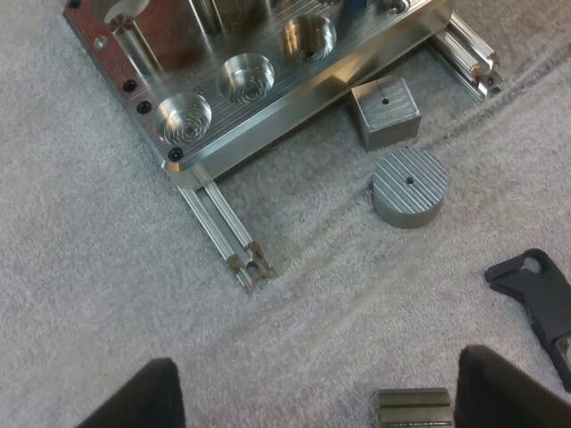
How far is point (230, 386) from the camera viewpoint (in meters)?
0.362

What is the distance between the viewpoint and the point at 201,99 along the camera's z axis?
37.7 centimetres

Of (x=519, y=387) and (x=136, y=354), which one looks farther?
(x=136, y=354)

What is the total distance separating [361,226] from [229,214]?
0.311ft

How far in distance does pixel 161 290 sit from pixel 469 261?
217 mm

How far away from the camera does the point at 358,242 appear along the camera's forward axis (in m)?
0.387

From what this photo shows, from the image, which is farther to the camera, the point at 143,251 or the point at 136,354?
the point at 143,251

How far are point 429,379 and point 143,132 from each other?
252mm

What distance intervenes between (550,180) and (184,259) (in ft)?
0.879

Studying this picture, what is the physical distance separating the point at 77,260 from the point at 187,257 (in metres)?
0.084

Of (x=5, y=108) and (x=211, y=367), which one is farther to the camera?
(x=5, y=108)

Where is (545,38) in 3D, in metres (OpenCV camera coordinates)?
(0.194, -0.145, 0.427)

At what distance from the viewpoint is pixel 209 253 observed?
0.397m

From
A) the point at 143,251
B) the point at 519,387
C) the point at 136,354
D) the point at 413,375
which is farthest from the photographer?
the point at 143,251

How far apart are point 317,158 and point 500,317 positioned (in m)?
0.172

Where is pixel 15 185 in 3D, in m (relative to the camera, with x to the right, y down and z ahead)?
(-0.223, -0.031, 0.435)

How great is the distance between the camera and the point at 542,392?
0.259 ft

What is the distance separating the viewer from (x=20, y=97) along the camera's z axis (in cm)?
46.5

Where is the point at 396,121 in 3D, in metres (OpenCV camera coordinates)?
(0.071, -0.073, 0.384)

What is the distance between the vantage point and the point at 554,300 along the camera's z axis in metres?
0.346

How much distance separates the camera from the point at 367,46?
14.94 inches

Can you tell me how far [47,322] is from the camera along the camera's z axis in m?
0.393

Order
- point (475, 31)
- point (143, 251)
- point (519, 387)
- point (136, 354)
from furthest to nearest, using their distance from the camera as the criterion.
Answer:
1. point (475, 31)
2. point (143, 251)
3. point (136, 354)
4. point (519, 387)
